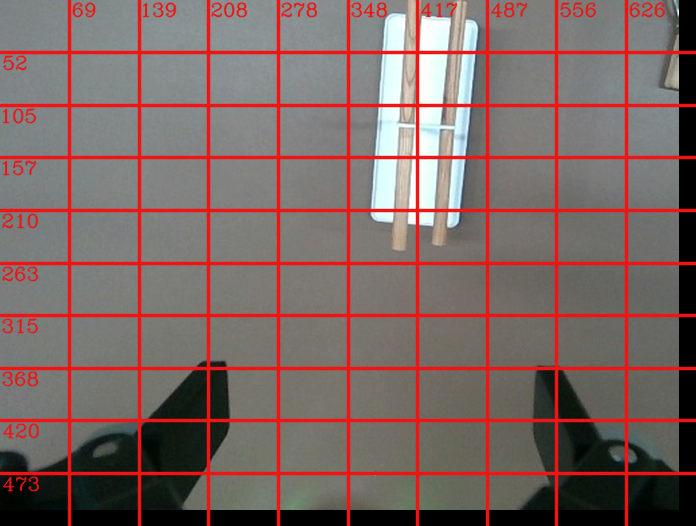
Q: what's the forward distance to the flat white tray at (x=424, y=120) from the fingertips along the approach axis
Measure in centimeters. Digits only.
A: 38.1
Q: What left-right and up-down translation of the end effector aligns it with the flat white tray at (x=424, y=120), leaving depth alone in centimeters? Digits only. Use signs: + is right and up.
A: (2.0, 11.0)
